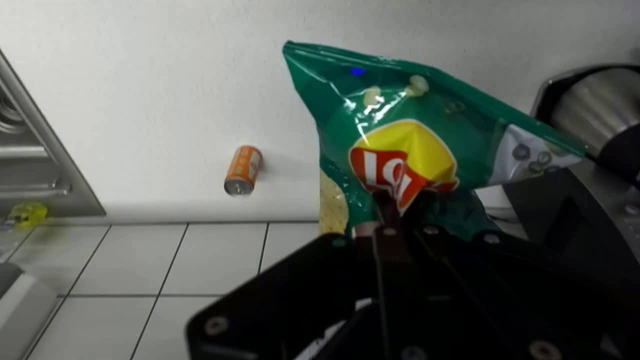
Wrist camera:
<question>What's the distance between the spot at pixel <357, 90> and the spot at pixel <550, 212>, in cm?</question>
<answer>59.2</answer>
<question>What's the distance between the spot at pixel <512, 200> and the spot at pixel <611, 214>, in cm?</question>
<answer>26.3</answer>
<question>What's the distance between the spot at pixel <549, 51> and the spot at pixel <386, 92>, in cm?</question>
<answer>60.0</answer>
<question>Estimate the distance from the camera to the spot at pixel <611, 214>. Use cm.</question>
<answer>47.3</answer>
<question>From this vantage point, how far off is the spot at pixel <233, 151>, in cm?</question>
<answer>75.4</answer>
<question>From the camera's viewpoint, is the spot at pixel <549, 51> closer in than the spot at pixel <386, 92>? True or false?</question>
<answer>False.</answer>
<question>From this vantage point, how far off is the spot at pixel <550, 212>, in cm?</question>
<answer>59.9</answer>
